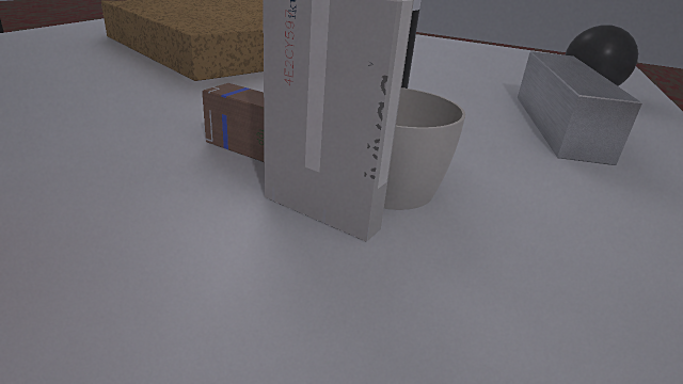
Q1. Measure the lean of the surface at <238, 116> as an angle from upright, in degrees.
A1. 0

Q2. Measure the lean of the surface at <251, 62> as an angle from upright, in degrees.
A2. 0

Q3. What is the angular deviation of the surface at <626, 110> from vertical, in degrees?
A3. 0

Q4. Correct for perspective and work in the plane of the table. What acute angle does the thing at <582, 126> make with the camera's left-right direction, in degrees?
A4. 81

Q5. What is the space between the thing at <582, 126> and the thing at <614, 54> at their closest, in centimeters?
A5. 4.7

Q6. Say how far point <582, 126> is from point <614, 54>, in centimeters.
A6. 19.9

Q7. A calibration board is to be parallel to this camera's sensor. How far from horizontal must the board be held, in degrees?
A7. 61

